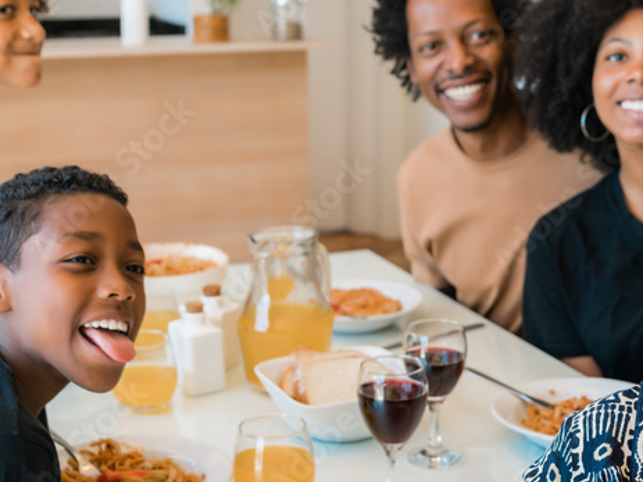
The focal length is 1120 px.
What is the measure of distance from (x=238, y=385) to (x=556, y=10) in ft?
3.57

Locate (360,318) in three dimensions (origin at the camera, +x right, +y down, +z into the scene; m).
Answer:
(0.07, 0.14, 2.06)

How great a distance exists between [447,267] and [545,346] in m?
0.55

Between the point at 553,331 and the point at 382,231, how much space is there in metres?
3.84

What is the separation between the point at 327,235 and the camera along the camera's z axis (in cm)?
592

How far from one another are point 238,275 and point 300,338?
2.29 ft

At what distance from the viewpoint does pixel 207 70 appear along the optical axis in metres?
4.72

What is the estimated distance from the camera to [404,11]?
9.52ft

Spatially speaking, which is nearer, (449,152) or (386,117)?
(449,152)

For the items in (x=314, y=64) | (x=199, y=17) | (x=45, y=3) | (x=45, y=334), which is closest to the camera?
(x=45, y=334)

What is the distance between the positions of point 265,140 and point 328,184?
3.48 feet

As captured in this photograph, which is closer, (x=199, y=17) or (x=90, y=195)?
(x=90, y=195)

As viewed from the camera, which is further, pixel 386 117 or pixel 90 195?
pixel 386 117

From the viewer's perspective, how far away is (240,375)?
192cm

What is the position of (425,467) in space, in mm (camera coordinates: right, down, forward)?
(142, 308, 1514)

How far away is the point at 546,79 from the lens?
2.43 m

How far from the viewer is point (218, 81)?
474 cm

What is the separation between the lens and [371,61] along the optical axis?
572cm

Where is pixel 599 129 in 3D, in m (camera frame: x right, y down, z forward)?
(0.60, -0.24, 2.36)

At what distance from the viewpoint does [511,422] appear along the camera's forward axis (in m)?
1.56

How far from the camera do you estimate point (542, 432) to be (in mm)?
1534

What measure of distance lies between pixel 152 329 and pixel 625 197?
3.00 feet

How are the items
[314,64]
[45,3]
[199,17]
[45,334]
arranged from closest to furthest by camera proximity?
[45,334] < [45,3] < [199,17] < [314,64]
